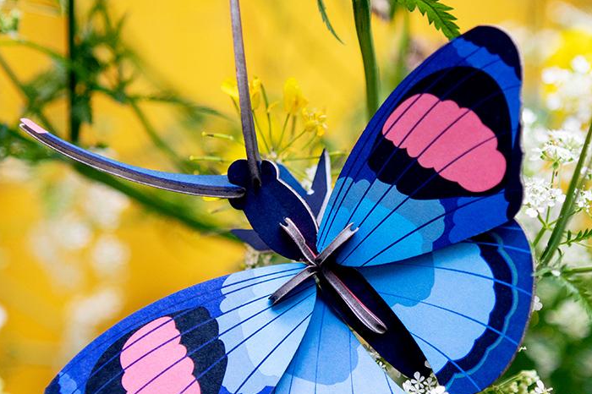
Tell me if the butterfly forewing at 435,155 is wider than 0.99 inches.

yes

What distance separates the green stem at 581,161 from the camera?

11.8 inches

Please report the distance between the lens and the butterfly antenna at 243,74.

11.5 inches

